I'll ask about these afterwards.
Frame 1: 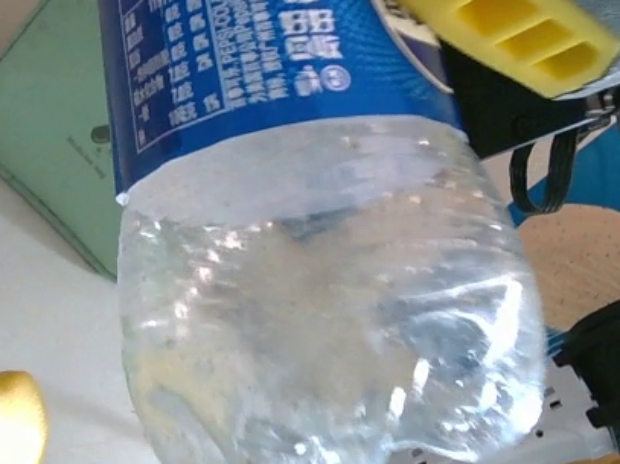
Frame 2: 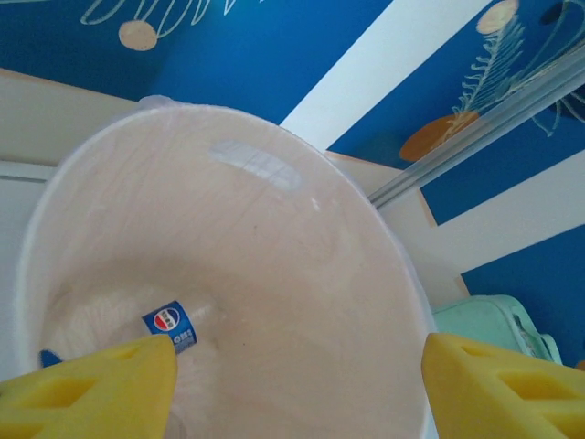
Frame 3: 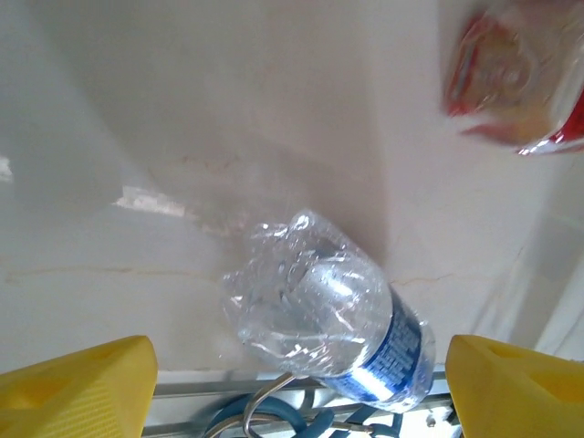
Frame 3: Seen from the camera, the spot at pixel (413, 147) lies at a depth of 18.1 centimetres.
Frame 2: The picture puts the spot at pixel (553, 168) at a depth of 62.6 centimetres.
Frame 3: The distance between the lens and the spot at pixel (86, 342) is 14.8 centimetres.
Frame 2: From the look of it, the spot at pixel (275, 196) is 33.3 centimetres from the camera.
